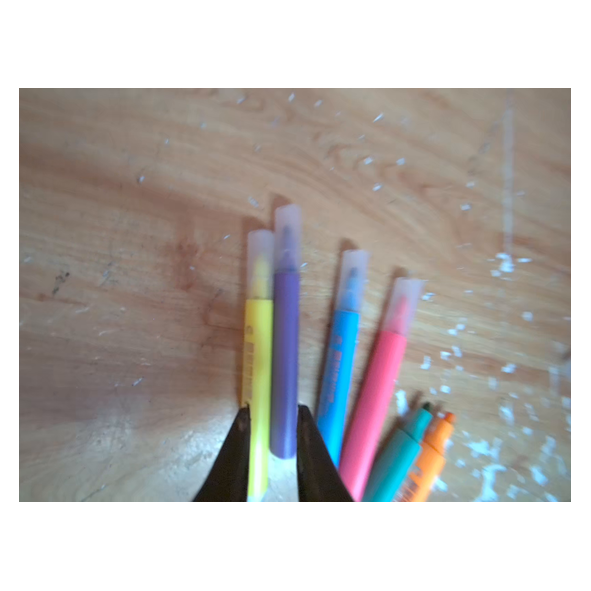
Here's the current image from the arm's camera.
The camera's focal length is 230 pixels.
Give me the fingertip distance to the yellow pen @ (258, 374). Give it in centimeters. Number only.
3.0
